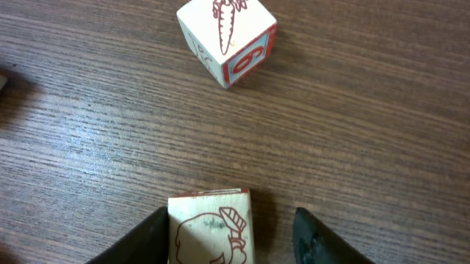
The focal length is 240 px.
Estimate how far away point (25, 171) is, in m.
0.12
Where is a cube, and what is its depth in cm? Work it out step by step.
Location: (211, 227)
Opposite edges: (170, 227), (252, 226)
Apparent size = sqrt((252 - 170)^2 + (227 - 226)^2) = 82 px
Physical size ≈ 3.0 cm
Distance from the camera = focal length * physical size / apparent size = 240 * 3.0 / 82 = 8.8 cm
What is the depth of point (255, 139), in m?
0.12
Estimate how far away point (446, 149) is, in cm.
11.8
